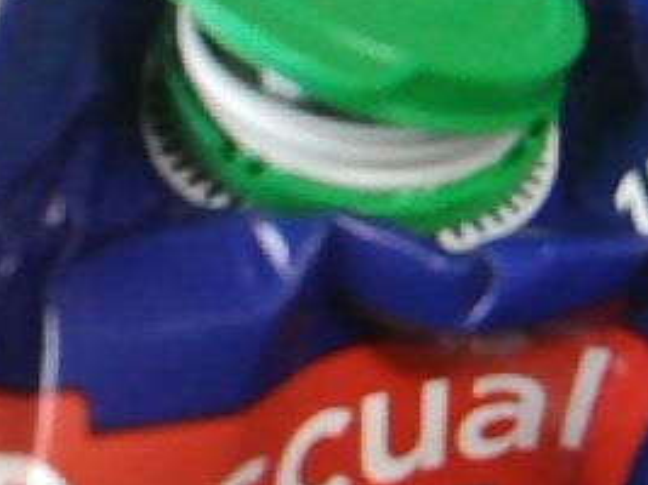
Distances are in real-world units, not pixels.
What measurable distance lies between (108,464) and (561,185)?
0.115ft

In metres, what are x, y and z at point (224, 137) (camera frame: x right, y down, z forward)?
(-0.006, -0.007, 0.074)

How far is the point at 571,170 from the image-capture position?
81mm

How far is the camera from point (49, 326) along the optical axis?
0.215 feet

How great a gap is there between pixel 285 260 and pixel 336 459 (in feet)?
0.048

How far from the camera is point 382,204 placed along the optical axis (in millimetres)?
73

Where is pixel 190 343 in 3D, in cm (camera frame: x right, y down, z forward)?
(-0.7, 0.5, 6.5)

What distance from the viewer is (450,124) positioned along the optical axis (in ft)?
0.235

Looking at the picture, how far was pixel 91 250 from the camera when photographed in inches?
2.69

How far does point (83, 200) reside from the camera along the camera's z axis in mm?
70

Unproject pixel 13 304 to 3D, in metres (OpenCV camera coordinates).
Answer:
(-0.016, 0.003, 0.066)

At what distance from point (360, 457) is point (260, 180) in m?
0.018

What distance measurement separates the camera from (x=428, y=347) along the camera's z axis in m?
0.073

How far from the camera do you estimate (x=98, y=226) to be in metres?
0.070

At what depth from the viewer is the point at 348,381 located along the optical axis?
0.239 feet

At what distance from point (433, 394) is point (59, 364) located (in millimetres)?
23
